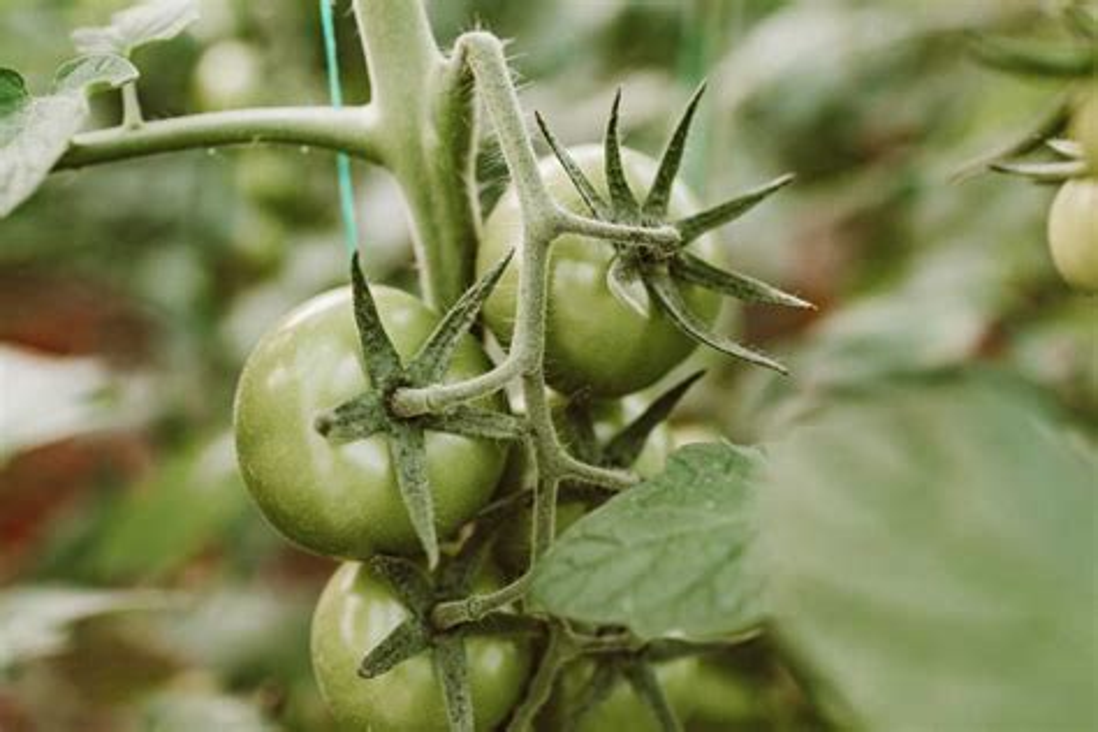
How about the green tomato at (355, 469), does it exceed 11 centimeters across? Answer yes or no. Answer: No
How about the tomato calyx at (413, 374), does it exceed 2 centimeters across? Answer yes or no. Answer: Yes
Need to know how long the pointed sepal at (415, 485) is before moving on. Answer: 3.1 centimeters
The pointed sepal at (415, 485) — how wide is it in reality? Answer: 0.6 centimeters
